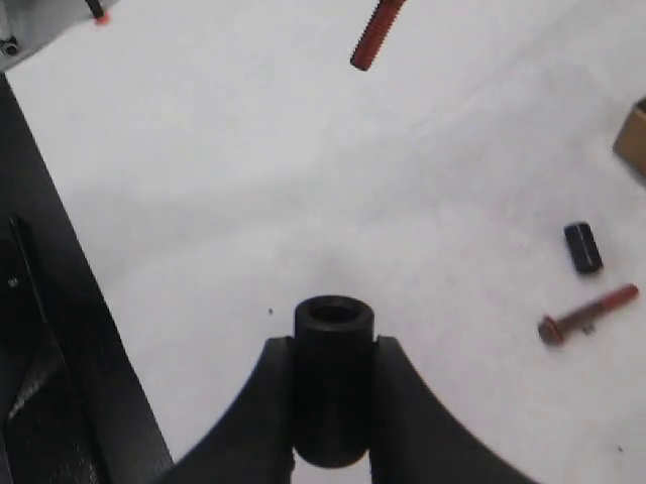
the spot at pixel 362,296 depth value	15.9 in
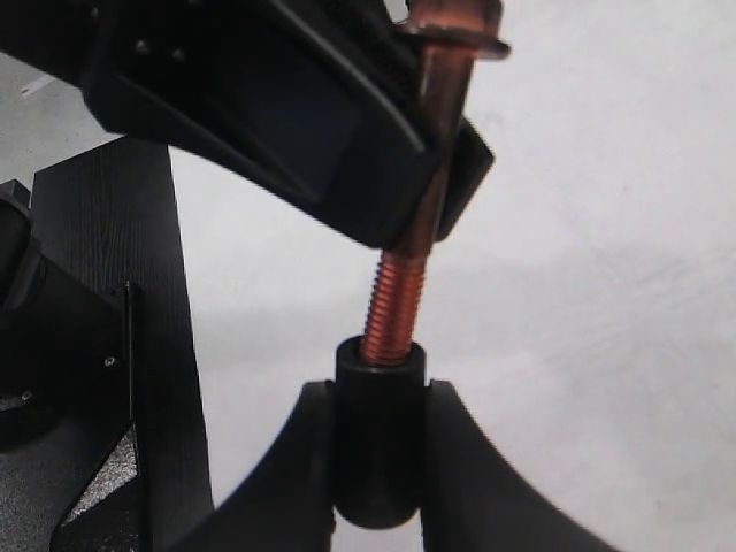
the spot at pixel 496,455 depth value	3.4 in
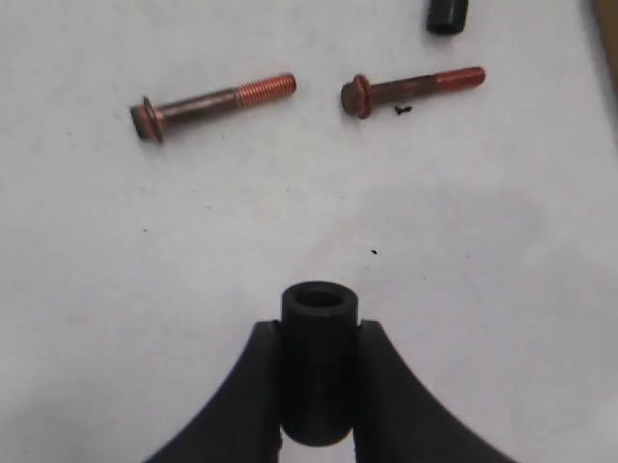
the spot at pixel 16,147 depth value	8.4 in
